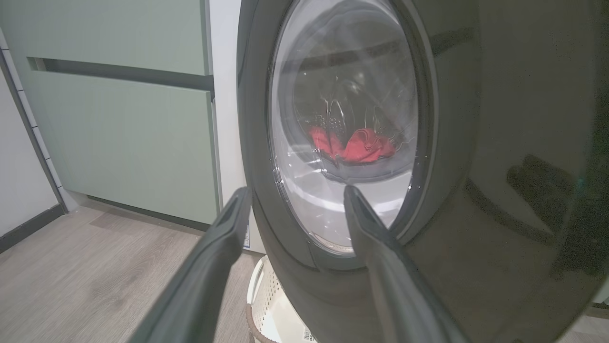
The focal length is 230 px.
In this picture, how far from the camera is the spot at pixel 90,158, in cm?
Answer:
About 68.7 centimetres.
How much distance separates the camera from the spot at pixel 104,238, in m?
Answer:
Estimated at 0.741 metres.
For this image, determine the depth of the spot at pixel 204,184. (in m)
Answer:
0.635 metres or so.
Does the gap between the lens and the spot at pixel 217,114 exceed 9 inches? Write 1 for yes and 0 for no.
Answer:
1
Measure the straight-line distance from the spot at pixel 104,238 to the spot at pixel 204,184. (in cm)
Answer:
Close to 43.7 centimetres.
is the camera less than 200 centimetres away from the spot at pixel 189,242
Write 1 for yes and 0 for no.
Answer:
1
